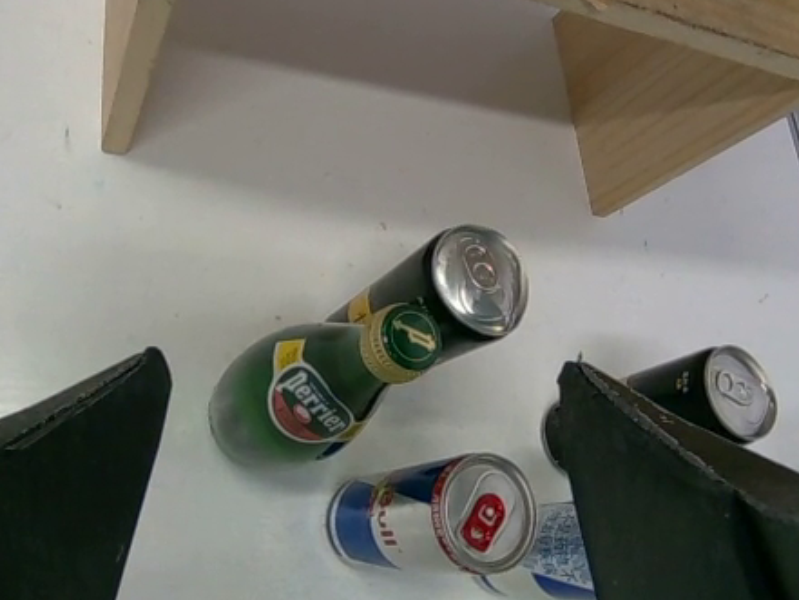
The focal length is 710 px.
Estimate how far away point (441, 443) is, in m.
0.463
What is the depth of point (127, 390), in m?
0.129
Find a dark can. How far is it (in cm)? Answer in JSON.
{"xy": [714, 388], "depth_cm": 38.2}
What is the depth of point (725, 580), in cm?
7.5
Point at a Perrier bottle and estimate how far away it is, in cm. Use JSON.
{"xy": [301, 392], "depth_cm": 30.1}
